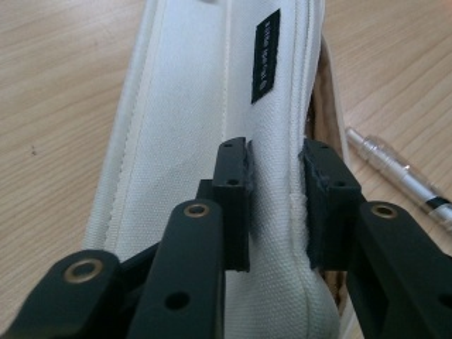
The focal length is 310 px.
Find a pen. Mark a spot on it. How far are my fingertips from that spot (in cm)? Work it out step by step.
Where the fingertips would meet: at (281, 175), depth ≈ 11.2 cm
Pen: at (376, 151), depth ≈ 16.9 cm
Ahead = object depth - fingertip depth = 16.9 - 11.2 = 5.7 cm
Right of the fingertips ≈ 5.7 cm
Down from the fingertips ≈ -1.2 cm
Distance = √(ahead² + right² + down²) = √(5.7² + 5.7² + (-1.2)²) = 8.1 cm
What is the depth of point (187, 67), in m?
0.18
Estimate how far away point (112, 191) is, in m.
0.15
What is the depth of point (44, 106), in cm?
16.8
